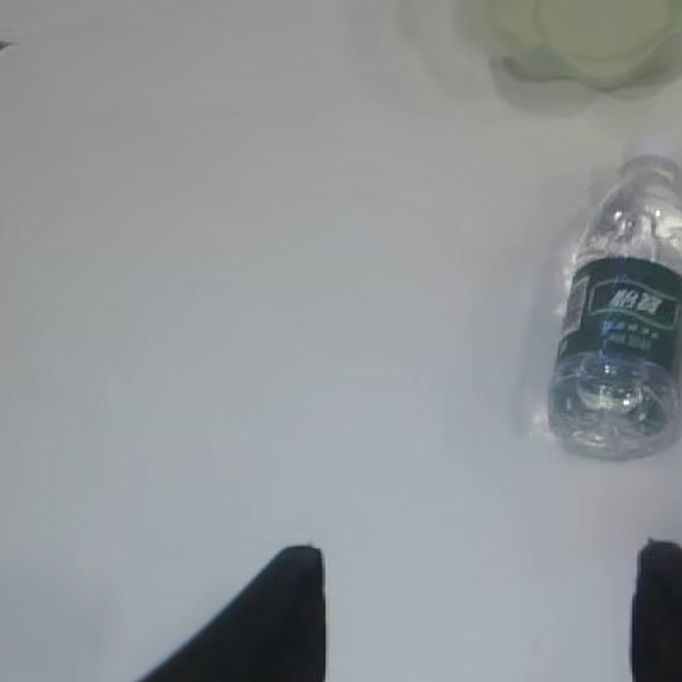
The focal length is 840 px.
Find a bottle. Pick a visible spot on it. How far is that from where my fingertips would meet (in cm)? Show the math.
Where the fingertips would meet: at (477, 604), depth ≈ 12.0 cm
Bottle: at (616, 398), depth ≈ 38.2 cm
Ahead = object depth − fingertip depth = 38.2 − 12.0 = 26.2 cm
Right of the fingertips ≈ 6.8 cm
Down from the fingertips ≈ -2.4 cm
Straight-line distance = √(ahead² + right² + down²) = √(26.2² + 6.8² + (-2.4)²) = 27.2 cm
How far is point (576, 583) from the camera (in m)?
0.397
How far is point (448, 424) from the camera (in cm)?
44.4
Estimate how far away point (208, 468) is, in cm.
45.0
